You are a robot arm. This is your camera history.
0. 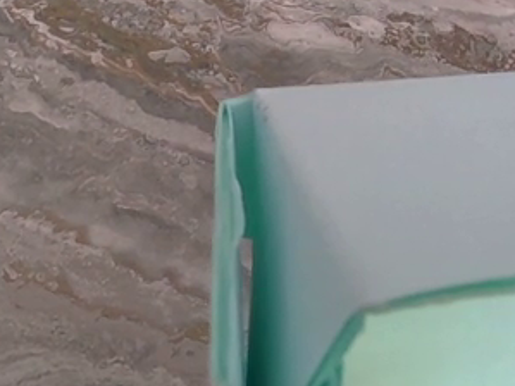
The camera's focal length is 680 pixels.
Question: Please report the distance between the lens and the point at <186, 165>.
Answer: The range from the camera to the point at <186, 165> is 24.6 centimeters.

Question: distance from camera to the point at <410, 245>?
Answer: Looking through the camera, the point at <410, 245> is about 6.8 centimeters away.

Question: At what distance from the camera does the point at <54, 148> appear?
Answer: The distance from the camera to the point at <54, 148> comes out to 23.6 centimeters.

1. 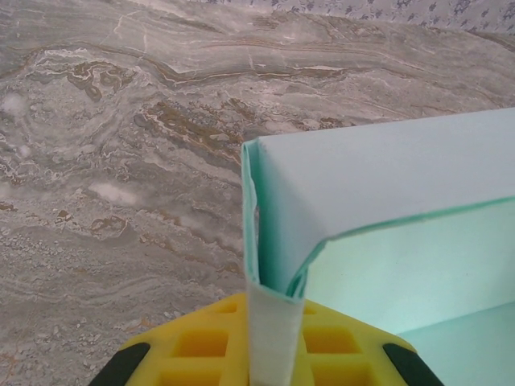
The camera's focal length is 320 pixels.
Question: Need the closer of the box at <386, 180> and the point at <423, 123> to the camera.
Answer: Of the box at <386, 180> and the point at <423, 123>, the camera is closer to the box at <386, 180>.

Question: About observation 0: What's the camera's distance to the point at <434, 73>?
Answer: Along the camera's viewing axis, the point at <434, 73> is 30.1 centimeters out.

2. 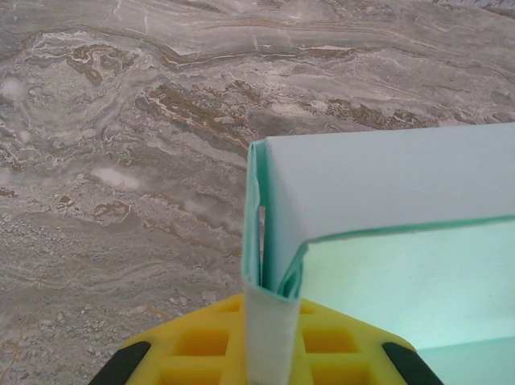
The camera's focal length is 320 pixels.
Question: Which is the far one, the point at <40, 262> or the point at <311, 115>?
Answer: Between the point at <311, 115> and the point at <40, 262>, the one that lies farther from the camera is the point at <311, 115>.

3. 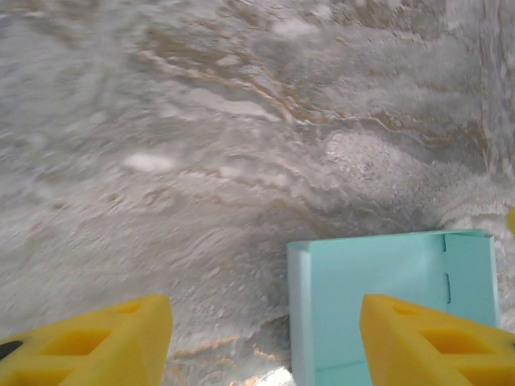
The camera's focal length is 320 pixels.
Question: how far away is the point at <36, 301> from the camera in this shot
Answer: The camera sees the point at <36, 301> at a depth of 19.9 centimeters.

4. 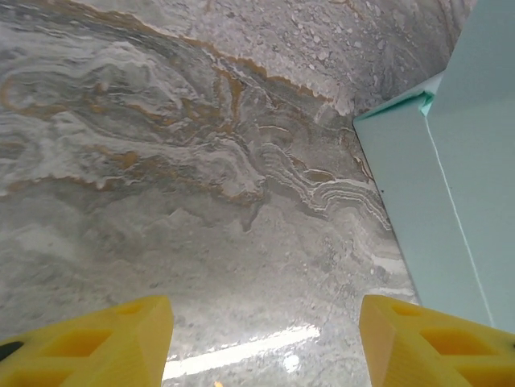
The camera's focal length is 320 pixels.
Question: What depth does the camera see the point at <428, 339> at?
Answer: Seen from the camera, the point at <428, 339> lies at a depth of 6.9 centimeters.

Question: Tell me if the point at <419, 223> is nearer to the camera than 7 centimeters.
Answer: no

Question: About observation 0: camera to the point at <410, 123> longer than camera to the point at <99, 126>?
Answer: no

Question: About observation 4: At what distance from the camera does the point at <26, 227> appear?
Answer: The distance from the camera to the point at <26, 227> comes out to 9.7 centimeters.

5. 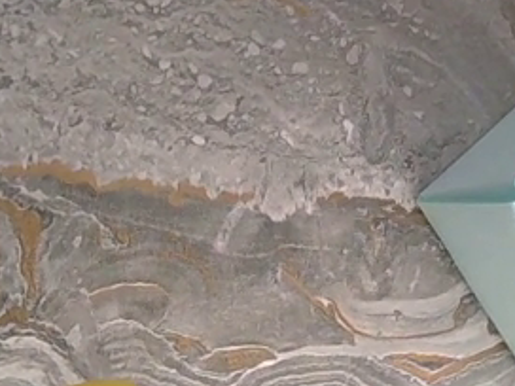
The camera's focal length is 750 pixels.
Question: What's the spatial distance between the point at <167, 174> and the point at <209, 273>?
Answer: The point at <209, 273> lies at a distance from the point at <167, 174> of about 2.4 centimeters.

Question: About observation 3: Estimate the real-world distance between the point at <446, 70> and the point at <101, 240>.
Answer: The actual distance between the point at <446, 70> and the point at <101, 240> is close to 32.5 centimeters.

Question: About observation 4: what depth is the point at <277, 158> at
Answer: The point at <277, 158> sits 13.5 centimeters from the camera.

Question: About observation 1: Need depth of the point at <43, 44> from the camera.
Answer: Measured from the camera, the point at <43, 44> is 27.8 centimeters away.

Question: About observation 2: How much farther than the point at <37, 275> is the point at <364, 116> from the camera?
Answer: How much farther the point at <364, 116> is than the point at <37, 275> from the camera: 12.5 centimeters.

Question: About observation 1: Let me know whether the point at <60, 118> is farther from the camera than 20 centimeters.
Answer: yes

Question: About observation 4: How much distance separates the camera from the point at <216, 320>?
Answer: Along the camera's viewing axis, the point at <216, 320> is 12.4 centimeters out.

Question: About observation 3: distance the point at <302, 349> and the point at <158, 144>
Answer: The vector from the point at <302, 349> to the point at <158, 144> has a length of 17.0 centimeters.

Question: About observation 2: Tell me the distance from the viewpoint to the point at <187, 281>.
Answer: Seen from the camera, the point at <187, 281> lies at a depth of 19.4 centimeters.

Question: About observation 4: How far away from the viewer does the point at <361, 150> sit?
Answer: The point at <361, 150> is at a depth of 15.6 centimeters.

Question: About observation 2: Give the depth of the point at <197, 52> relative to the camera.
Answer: The point at <197, 52> appears at a camera distance of 29.6 centimeters.

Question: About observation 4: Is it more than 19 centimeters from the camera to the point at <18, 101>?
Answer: no

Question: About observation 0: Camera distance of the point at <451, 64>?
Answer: The range from the camera to the point at <451, 64> is 30.7 centimeters.

